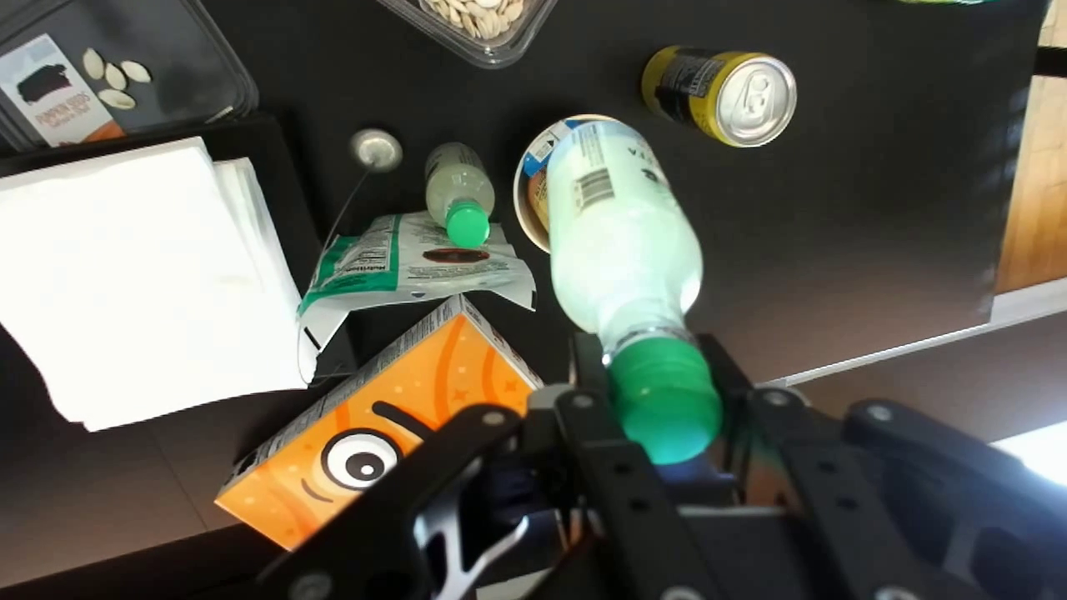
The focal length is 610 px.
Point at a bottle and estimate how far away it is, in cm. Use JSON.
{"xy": [628, 261], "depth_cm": 19.1}
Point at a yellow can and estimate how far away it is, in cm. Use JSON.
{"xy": [723, 92], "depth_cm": 38.2}
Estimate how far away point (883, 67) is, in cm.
53.6
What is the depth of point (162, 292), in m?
0.421
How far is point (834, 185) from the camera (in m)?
0.580
